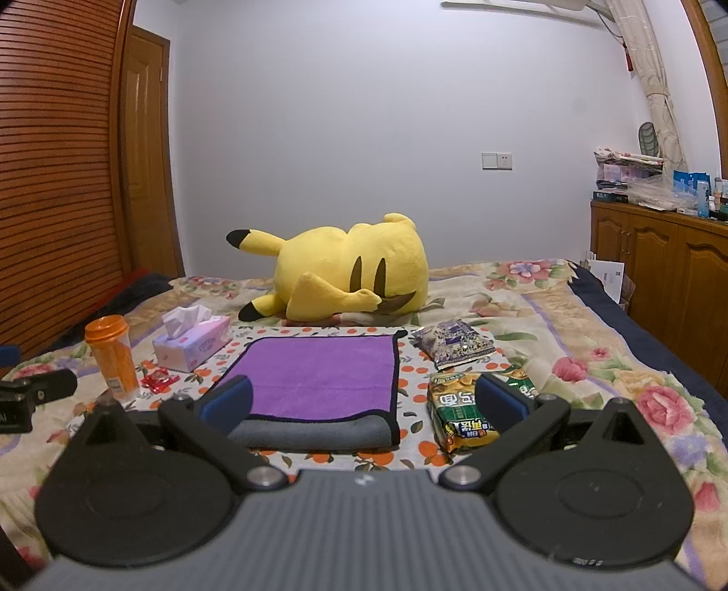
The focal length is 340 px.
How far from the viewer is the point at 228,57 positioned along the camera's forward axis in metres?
1.598

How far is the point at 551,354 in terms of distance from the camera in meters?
0.559

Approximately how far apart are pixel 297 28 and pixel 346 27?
0.297 m

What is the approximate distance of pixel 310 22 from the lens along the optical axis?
58.77 inches

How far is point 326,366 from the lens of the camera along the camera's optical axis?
22.15 inches

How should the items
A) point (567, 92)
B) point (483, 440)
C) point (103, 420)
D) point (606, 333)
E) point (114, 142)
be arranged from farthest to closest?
point (567, 92) > point (114, 142) > point (606, 333) > point (483, 440) > point (103, 420)

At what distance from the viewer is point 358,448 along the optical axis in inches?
14.19

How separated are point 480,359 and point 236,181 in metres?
1.825

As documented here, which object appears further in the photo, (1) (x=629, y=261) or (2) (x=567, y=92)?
(2) (x=567, y=92)

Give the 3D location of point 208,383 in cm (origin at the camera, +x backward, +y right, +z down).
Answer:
(-51.8, -26.8, 14.4)

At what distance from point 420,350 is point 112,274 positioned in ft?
3.353

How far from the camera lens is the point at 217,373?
55.1 centimetres

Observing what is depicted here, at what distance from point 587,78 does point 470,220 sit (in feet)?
4.031

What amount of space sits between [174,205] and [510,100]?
216.2cm

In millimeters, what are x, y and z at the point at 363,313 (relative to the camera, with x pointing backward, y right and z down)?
(-827, -5, 35)

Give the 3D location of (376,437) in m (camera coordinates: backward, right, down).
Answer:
(-0.359, 0.011, 0.156)

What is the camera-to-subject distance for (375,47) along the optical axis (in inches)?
59.74

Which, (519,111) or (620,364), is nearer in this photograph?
(620,364)

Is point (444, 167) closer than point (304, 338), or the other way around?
point (304, 338)

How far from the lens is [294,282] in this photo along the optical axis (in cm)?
78.8

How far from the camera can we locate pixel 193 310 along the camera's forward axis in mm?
604

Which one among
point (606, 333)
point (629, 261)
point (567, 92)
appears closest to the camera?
point (606, 333)

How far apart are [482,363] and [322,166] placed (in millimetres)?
1561
